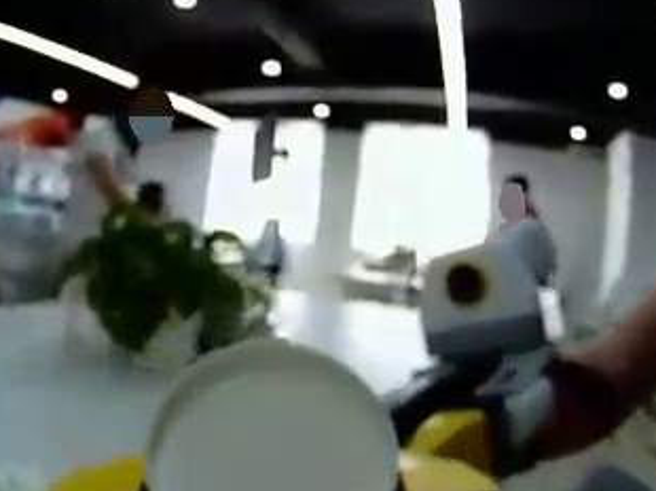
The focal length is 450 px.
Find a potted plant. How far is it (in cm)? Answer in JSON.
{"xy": [155, 276], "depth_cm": 72.7}
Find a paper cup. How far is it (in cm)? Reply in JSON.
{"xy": [271, 445], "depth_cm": 8.9}
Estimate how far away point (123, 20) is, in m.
3.660
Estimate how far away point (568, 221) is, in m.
4.451
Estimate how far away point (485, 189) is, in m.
4.877
